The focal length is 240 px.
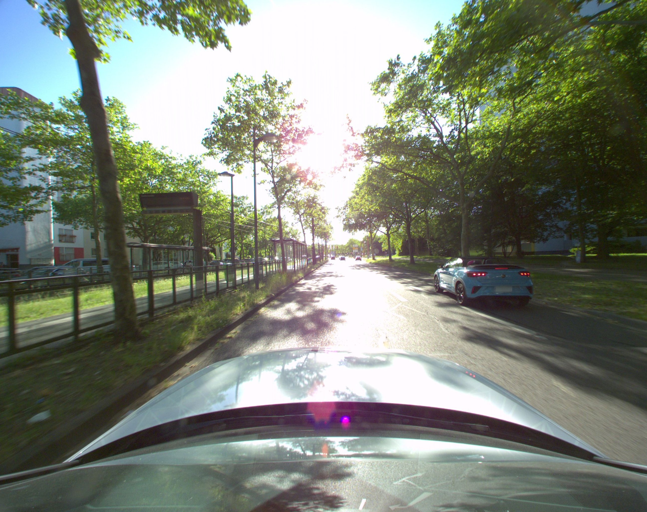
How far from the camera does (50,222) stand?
30688mm

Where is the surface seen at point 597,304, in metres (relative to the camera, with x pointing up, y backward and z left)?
(-1.28, -6.28, -6.99)

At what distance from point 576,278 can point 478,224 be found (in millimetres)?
14699

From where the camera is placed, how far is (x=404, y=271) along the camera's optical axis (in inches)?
883

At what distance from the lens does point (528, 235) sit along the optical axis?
84.2ft

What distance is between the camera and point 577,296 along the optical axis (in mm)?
7515

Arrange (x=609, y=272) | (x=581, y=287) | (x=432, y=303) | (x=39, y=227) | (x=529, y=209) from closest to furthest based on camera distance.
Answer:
1. (x=432, y=303)
2. (x=581, y=287)
3. (x=609, y=272)
4. (x=529, y=209)
5. (x=39, y=227)

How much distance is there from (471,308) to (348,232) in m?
52.4

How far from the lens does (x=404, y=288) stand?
36.1 ft

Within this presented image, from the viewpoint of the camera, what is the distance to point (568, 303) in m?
6.86

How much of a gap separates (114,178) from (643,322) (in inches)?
389

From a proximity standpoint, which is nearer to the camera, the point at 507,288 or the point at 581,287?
the point at 507,288

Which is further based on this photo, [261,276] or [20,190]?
[20,190]

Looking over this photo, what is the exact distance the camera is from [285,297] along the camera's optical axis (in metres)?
8.81

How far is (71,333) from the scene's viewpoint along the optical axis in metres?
3.44

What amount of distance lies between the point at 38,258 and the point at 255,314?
40480 mm

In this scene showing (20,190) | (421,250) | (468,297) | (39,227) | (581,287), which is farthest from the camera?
(421,250)

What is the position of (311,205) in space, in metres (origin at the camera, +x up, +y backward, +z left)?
(5.11, -25.44, 1.73)

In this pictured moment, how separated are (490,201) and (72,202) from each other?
44.2 meters

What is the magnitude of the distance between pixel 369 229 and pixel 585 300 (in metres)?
46.5

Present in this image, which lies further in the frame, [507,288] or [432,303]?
[432,303]

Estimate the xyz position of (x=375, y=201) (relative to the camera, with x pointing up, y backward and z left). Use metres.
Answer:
(5.29, -24.64, -4.79)

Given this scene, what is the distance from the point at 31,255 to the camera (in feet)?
94.4
